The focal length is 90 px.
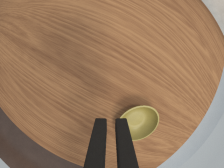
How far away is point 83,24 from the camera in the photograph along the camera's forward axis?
0.460ft

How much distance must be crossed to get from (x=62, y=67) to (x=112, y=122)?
15.1 centimetres

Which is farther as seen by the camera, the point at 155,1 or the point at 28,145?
the point at 28,145

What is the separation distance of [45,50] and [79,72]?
92mm

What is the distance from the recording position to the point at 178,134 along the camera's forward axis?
0.211 m

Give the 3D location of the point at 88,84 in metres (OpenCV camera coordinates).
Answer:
(-0.042, 0.002, 0.166)

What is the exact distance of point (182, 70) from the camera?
0.166 metres

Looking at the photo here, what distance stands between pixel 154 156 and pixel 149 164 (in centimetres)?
6.2

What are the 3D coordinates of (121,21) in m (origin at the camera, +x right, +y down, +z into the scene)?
(0.017, -0.115, 0.142)

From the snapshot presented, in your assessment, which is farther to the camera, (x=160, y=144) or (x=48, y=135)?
(x=160, y=144)

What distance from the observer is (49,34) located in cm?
13.9

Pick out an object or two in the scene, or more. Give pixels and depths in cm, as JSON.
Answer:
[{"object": "bowl", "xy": [141, 121], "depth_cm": 18.3}]

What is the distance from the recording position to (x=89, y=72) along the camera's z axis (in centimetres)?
16.0

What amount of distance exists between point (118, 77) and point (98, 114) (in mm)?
83

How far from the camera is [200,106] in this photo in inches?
7.63

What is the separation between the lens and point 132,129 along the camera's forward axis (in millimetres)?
183

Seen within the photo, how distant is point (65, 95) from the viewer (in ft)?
0.554
